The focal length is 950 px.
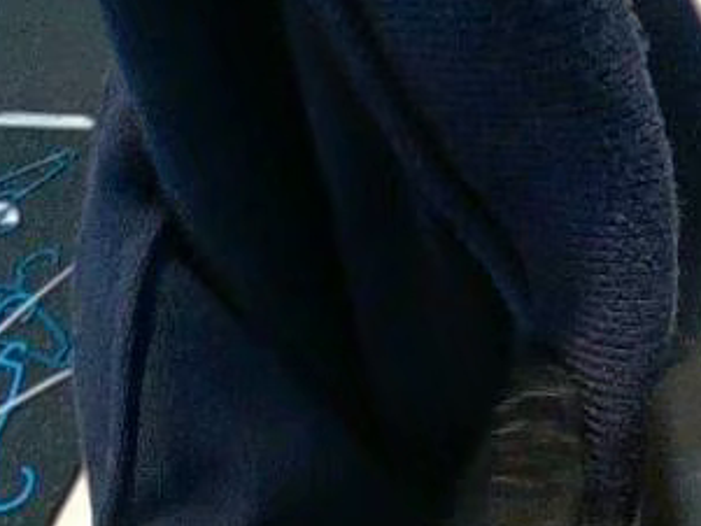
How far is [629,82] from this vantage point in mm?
82

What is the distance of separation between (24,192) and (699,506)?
1312 mm

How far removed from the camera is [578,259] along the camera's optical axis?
83 millimetres

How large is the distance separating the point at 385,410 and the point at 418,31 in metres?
0.07

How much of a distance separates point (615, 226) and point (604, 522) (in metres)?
0.03

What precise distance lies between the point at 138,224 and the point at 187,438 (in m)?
0.03

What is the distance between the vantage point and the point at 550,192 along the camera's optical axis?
88mm

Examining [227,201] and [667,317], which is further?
[227,201]

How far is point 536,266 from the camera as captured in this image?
9.0 centimetres

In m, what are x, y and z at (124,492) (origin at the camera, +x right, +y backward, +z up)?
(-0.032, -0.144, -0.034)

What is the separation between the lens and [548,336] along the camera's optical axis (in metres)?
0.09

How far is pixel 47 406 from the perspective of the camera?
1.06m

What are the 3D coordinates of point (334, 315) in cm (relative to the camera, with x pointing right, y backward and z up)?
(-0.2, -13.6, -0.8)

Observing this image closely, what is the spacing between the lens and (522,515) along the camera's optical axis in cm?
6.9

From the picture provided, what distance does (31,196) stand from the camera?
1.29m

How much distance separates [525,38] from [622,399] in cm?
3.3

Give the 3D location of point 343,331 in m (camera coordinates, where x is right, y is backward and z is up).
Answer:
(-0.001, -0.137, -0.010)

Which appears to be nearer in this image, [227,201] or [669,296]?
[669,296]

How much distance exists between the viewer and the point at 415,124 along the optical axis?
0.09 m

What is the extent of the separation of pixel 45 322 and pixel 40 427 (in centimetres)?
13.9
